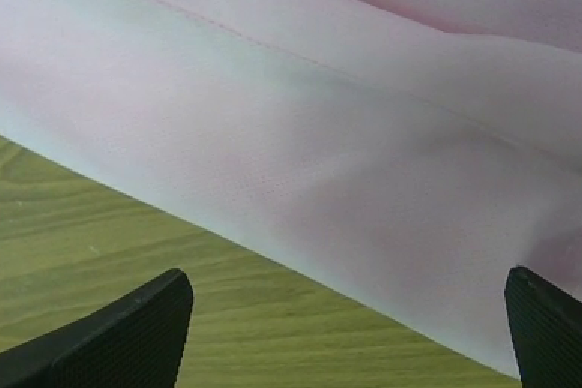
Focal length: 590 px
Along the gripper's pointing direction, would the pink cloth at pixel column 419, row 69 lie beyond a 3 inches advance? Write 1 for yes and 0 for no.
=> 0
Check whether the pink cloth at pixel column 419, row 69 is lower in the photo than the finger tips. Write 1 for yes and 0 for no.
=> 0
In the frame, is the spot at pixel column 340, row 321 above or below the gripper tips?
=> below
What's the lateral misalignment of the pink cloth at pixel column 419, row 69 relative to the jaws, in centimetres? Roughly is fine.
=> 2 centimetres right
